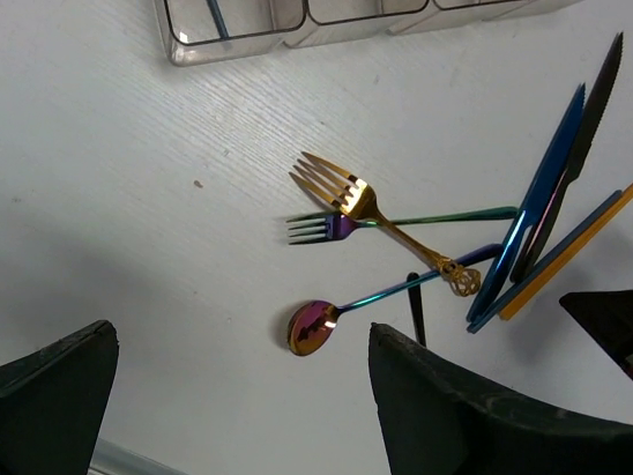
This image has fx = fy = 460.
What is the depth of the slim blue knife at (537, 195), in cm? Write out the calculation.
Physical span ≈ 19.8 cm
Endpoints: (479, 316), (584, 101)
Apparent span = √((584 − 479)² + (316 − 101)²) = 239 px
Depth = focal length × physical span / apparent span = 460 × 19.8 / 239 = 38.1 cm
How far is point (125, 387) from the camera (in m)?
0.348
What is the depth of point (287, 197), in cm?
33.9
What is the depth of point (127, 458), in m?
0.368
